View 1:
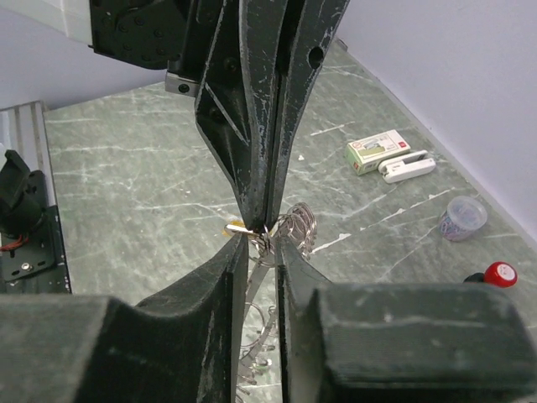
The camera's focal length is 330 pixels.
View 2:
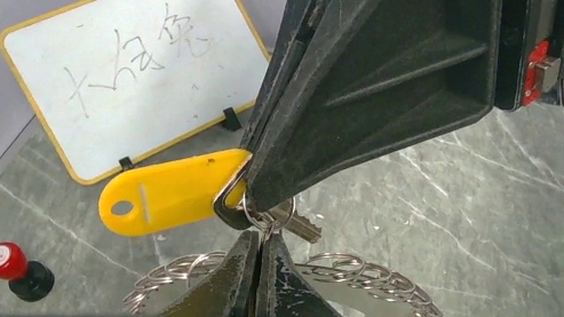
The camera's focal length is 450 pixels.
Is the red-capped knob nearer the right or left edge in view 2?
Left.
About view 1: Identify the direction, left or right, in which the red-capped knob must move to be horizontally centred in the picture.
Left.
